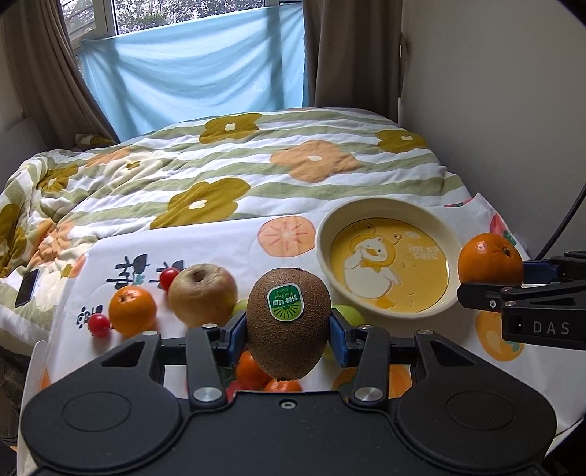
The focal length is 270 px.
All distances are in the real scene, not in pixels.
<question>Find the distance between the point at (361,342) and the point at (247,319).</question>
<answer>0.06 m</answer>
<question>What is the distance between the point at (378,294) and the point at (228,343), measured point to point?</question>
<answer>0.23 m</answer>
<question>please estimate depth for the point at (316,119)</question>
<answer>1.08 m</answer>
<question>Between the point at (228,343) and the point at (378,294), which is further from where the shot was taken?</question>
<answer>The point at (378,294)</answer>
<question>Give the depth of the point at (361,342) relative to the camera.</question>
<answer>0.10 m</answer>
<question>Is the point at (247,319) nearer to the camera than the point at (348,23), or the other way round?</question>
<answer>The point at (247,319)</answer>
